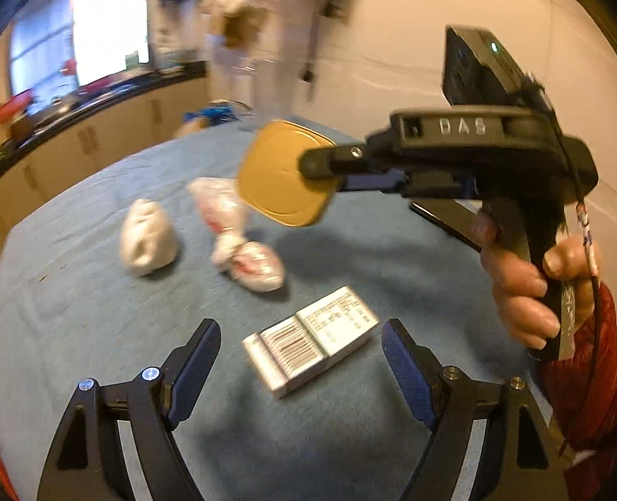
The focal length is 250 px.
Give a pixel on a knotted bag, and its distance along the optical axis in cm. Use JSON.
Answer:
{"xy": [231, 233], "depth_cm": 18.4}

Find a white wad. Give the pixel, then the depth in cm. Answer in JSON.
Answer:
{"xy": [148, 239], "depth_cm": 17.1}

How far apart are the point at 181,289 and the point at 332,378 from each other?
0.137 metres

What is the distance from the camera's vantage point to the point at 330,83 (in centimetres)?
56.9

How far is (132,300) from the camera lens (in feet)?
0.559

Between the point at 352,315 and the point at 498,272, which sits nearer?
the point at 498,272

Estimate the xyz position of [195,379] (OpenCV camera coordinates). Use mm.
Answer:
(-43, 50, 79)

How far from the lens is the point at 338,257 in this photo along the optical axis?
22.3cm

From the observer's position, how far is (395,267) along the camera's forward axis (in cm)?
22.0

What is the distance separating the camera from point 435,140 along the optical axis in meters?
0.087

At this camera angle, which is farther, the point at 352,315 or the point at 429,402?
the point at 352,315

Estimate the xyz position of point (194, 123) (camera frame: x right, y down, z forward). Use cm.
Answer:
(-38.4, -43.6, 70.0)

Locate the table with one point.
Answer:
(81, 310)

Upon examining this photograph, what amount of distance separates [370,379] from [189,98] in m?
1.452

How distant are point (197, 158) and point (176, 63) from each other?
4.831 ft

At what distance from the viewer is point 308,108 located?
678 mm

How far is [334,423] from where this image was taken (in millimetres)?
125

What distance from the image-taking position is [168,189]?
0.935ft

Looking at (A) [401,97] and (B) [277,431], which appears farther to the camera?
(A) [401,97]

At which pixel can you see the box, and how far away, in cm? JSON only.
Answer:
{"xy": [312, 342], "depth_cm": 13.1}

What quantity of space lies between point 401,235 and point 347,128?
48.1cm
